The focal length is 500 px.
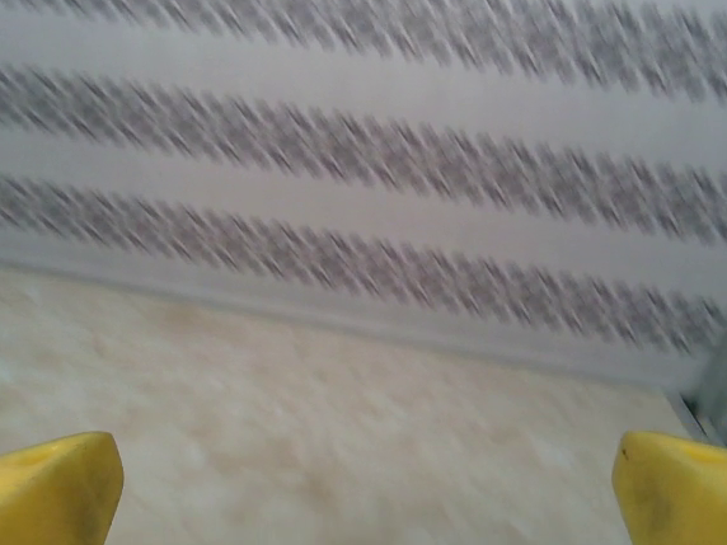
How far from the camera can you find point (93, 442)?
87mm

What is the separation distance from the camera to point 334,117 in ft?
1.741

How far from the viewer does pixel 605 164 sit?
503 millimetres

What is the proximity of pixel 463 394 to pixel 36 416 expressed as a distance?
1.258 feet

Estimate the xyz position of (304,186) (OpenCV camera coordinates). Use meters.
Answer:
(-0.067, -0.098, 0.565)

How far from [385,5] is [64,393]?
18.37 inches

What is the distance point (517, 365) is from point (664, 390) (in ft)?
0.555

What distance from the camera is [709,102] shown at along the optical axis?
466mm

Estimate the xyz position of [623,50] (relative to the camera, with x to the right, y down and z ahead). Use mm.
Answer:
(244, -209, 462)

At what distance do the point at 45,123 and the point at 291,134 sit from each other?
0.303m

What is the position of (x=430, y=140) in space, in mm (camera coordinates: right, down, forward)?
(70, -139, 523)

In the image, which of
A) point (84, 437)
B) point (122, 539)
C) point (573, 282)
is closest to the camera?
point (84, 437)

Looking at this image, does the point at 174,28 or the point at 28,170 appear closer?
the point at 174,28

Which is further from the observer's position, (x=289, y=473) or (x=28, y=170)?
(x=28, y=170)

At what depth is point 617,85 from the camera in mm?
474

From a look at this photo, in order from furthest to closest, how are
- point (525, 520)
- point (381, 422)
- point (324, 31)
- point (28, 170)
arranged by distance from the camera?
1. point (28, 170)
2. point (324, 31)
3. point (381, 422)
4. point (525, 520)

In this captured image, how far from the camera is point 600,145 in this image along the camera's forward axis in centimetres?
49.7

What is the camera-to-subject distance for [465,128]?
51.3 cm

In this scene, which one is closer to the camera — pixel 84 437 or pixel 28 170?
pixel 84 437

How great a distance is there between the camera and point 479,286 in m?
0.576

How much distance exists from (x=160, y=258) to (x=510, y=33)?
47.6 centimetres

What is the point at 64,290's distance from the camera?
594 millimetres

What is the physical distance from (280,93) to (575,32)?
297 millimetres
